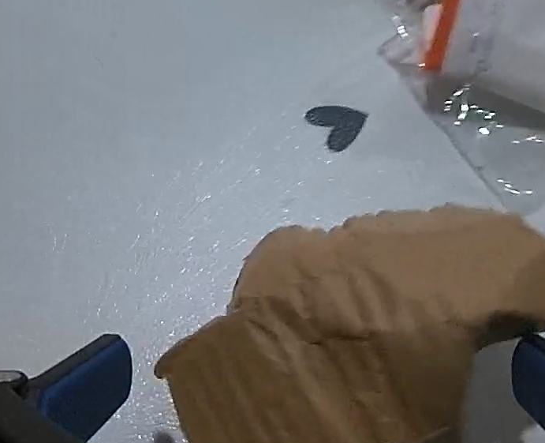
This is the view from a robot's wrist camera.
Which one is less deep in the scene, the cardboard scrap at 363,351 or the pale bench at 48,39? Answer: For the cardboard scrap at 363,351 versus the pale bench at 48,39, closer to the camera is the cardboard scrap.
Give me the range from the camera to pixel 273,37. Use centimeters. Answer: Measured from the camera, pixel 273,37 is 27.6cm away.
Check which of pixel 190,56 and pixel 268,190 is farther from the camera. Answer: Of pixel 190,56 and pixel 268,190, the one with the larger depth is pixel 190,56.
Estimate how far from the lens pixel 490,272 is. Use centimeters. Answer: Relative to the camera, pixel 490,272 sits at a depth of 13.6cm.
